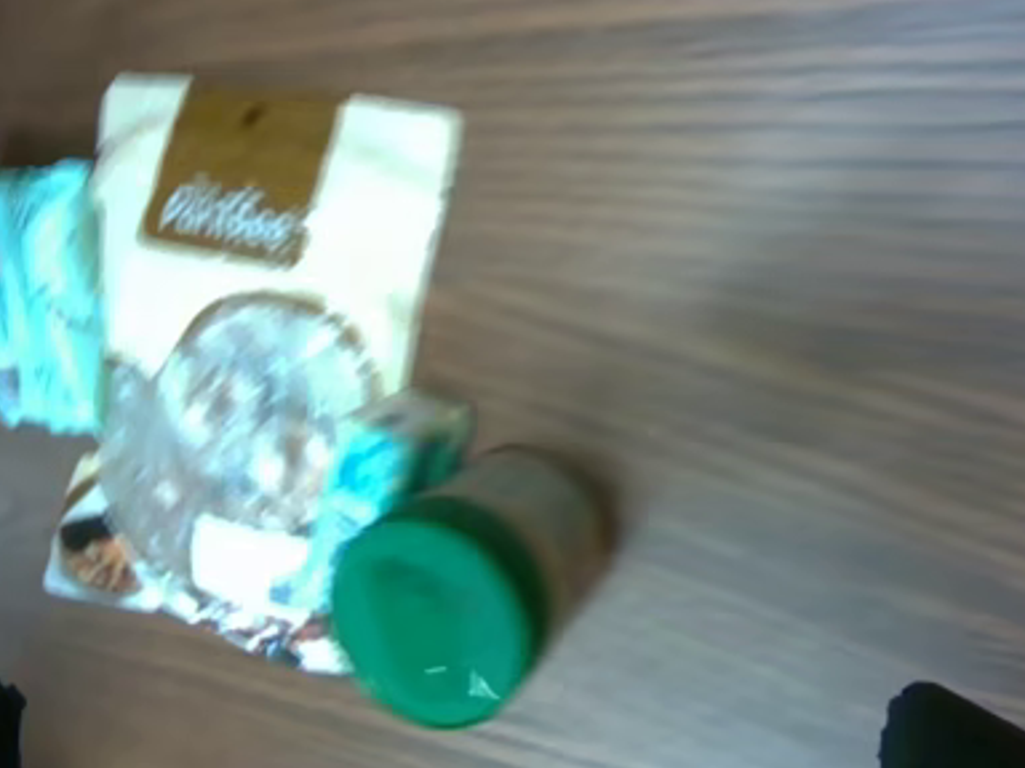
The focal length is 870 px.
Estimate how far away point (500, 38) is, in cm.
29.2
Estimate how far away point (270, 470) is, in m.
0.34
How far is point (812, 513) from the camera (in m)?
0.28
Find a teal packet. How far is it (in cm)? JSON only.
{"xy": [30, 228], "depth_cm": 36.5}
